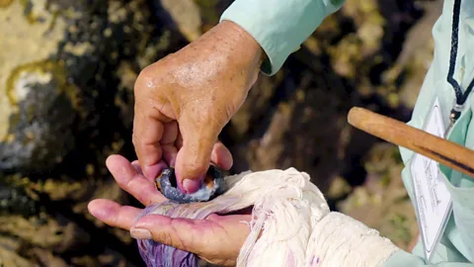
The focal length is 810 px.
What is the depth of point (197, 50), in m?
0.679
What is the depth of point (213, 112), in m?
0.664
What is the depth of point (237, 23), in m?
0.665
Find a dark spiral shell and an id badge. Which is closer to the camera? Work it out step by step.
Dark spiral shell: pixel (198, 196), depth ≈ 71.2 cm
Id badge: pixel (431, 189), depth ≈ 60.6 cm
Depths: 60.6 < 71.2
Closer to the camera: id badge
